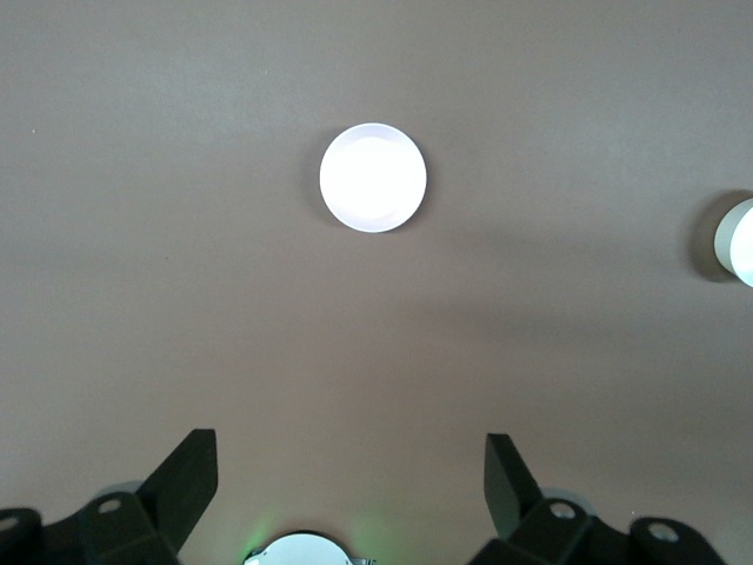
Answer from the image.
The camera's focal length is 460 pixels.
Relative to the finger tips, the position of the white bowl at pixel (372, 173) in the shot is higher.
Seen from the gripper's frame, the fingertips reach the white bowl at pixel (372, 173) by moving 0.0 cm right, 16.5 cm up and 40.1 cm forward.
